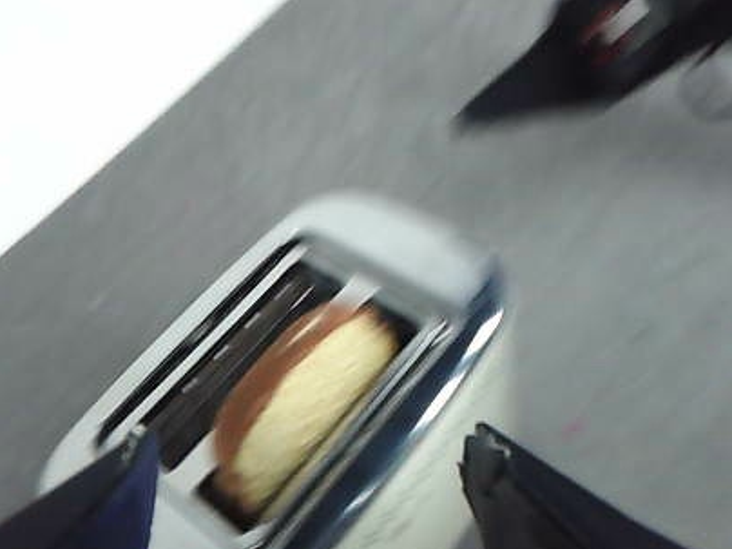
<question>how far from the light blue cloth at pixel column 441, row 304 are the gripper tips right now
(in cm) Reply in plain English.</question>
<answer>This photo doesn't show any light blue cloth.</answer>
